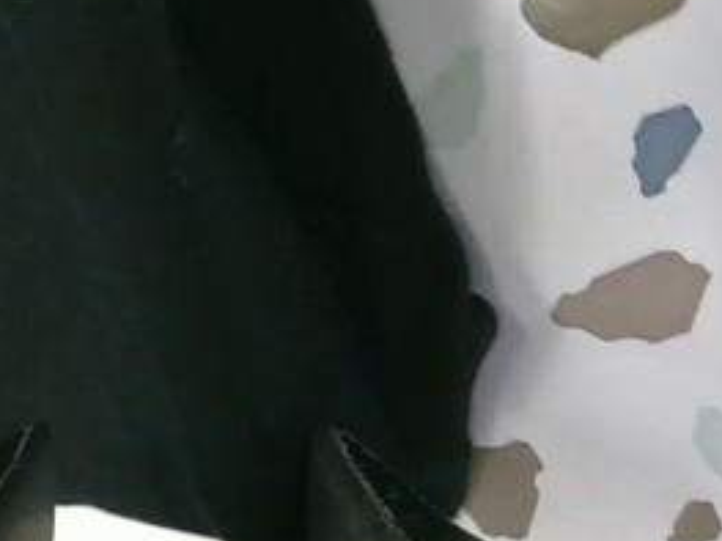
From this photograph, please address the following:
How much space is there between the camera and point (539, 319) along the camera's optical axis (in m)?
0.15

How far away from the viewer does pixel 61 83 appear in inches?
5.94

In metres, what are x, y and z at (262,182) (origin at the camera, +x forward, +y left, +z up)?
(0.149, 0.014, 0.012)

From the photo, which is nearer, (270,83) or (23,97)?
(270,83)

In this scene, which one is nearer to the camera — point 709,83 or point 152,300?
point 709,83

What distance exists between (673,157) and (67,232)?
3.69 inches

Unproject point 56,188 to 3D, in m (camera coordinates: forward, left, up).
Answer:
(0.172, 0.050, 0.014)

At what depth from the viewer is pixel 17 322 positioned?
190mm

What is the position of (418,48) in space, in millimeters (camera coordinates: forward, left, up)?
(145, -7, 29)

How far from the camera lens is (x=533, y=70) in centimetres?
14.0

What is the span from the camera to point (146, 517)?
0.674 feet

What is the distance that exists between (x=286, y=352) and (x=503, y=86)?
4.6 cm

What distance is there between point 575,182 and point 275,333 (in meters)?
0.04

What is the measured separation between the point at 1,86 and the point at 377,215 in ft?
0.22

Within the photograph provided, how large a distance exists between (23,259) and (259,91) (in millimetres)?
62

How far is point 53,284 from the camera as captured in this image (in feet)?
0.60

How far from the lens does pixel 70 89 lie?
5.88 inches

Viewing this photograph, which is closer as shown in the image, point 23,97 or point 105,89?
point 105,89

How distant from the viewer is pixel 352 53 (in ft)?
0.47

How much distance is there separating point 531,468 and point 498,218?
0.04 meters

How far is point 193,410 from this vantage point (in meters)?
0.15
